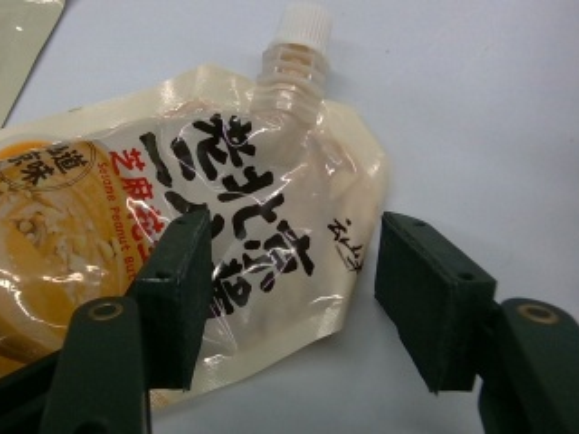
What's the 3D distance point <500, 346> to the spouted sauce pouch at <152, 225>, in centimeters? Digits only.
8.2

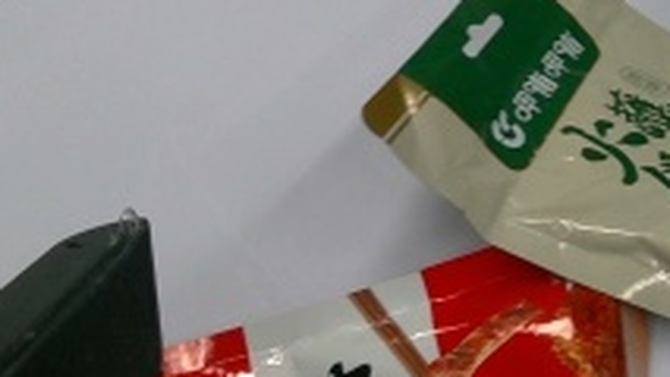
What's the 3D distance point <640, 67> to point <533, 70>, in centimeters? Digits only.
4.3

